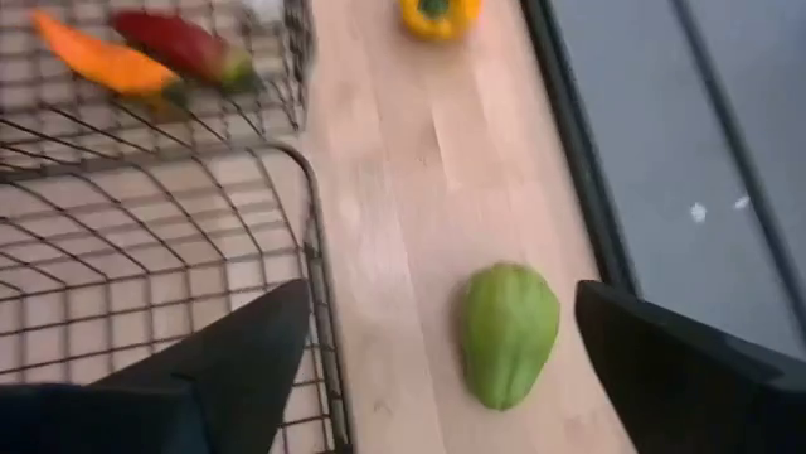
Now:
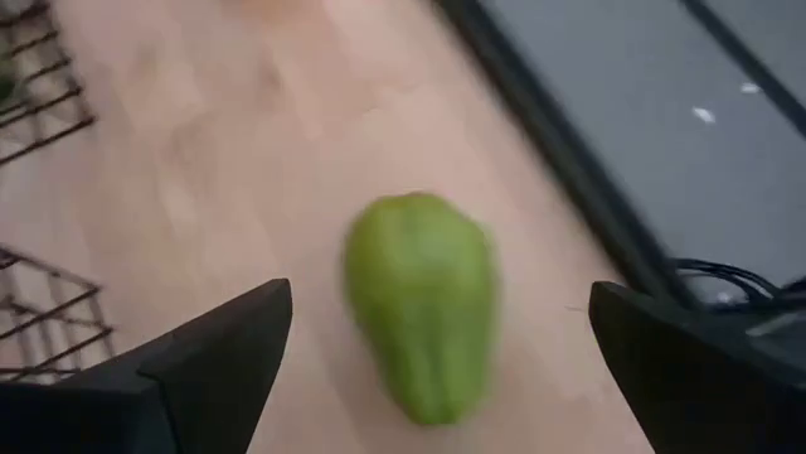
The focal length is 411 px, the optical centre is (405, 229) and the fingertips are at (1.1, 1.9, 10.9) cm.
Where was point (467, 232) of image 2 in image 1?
[553, 305]
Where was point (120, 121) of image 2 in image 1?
[320, 137]
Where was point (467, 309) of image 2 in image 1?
[538, 350]
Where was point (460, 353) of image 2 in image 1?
[525, 373]
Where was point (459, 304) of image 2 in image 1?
[535, 345]
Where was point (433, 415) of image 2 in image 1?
[496, 404]
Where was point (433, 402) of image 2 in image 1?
[500, 397]
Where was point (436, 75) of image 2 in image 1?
[540, 170]
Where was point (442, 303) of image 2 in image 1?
[527, 342]
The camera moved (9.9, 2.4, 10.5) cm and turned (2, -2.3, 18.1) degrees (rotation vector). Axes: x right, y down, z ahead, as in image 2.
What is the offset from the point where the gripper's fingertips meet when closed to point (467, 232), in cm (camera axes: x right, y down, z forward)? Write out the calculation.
Same point in image 1: (553, 305)
Lens distortion: small
Without the rotation = (553, 305) rotated by (-2, 2.3, -18.1) degrees = (592, 267)
Disparity in x = 592 - 467 = 125 px
Pixels from centre = 592 - 405 = 187 px
Depth = (focal length · move right - pixels from centre · move ahead) / disparity = (411 · 9.9 - 187 · 10.5) / 125 = (4068.9 - 1963.5) / 125 = 2105.4 / 125 = 16.8 cm
Right of the camera = (x - centre x) · depth / focal length = (467 - 405) · 16.8 / 411 = 2.5 cm
Down from the camera = (y - centre y) · depth / focal length = (232 - 229) · 16.8 / 411 = 0.1 cm
Offset = (right, down, depth) - fingertips = (2.5, 0.1, 16.8) - (1.1, 1.9, 10.9) = (1.4, -1.8, 5.9) cm
Is that point where the fingertips would close? no
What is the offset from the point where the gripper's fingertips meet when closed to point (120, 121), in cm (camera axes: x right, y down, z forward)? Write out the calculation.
Same point in image 1: (320, 137)
Lens distortion: small
Without the rotation = (320, 137) rotated by (-2, 2.3, -18.1) degrees = (316, 180)
Disparity in x = 316 - 120 = 196 px
Pixels from centre = 316 - 405 = -89 px
Depth = (focal length · move right - pixels from centre · move ahead) / disparity = (411 · 9.9 - (-89) · 10.5) / 196 = (4068.9 - (-934.5)) / 196 = 5003.4 / 196 = 25.5 cm
Right of the camera ≈ -18.0 cm
Down from the camera ≈ -6.8 cm
Offset = (right, down, depth) - fingertips = (-18.0, -6.8, 25.5) - (1.1, 1.9, 10.9) = (-19.1, -8.7, 14.6) cm
Is that point where the fingertips would close? no
